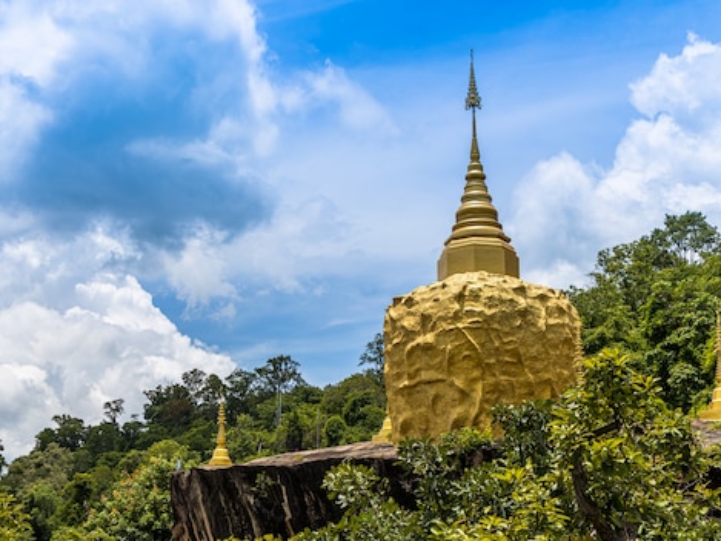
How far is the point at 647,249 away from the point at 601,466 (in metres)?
35.2

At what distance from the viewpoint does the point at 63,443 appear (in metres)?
78.8

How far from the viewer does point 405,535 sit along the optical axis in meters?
7.87

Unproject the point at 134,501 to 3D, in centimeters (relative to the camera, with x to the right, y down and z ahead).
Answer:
(-658, 674, 2656)

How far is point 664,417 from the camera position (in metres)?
8.09

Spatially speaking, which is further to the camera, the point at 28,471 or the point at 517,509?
the point at 28,471

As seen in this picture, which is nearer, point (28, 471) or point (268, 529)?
point (268, 529)

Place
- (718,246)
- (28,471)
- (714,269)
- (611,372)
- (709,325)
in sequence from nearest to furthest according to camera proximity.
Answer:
(611,372), (709,325), (714,269), (718,246), (28,471)

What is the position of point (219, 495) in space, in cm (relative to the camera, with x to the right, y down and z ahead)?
(-251, 400, 1616)

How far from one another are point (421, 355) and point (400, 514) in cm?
525

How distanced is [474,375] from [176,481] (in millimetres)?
7595

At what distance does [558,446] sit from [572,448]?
12 centimetres

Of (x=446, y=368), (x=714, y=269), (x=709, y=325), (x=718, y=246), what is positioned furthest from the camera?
(x=718, y=246)

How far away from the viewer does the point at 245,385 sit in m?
72.6

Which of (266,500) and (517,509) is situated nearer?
(517,509)

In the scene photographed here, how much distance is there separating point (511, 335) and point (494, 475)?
19.1 feet

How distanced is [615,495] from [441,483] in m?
2.62

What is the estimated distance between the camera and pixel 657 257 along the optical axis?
4635cm

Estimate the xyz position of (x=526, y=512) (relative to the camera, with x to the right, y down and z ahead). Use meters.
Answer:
(1.25, 1.82, 6.77)

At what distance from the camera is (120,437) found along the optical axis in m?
74.4

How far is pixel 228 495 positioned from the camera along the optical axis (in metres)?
15.9

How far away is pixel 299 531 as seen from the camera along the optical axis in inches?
569

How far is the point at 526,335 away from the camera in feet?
43.9
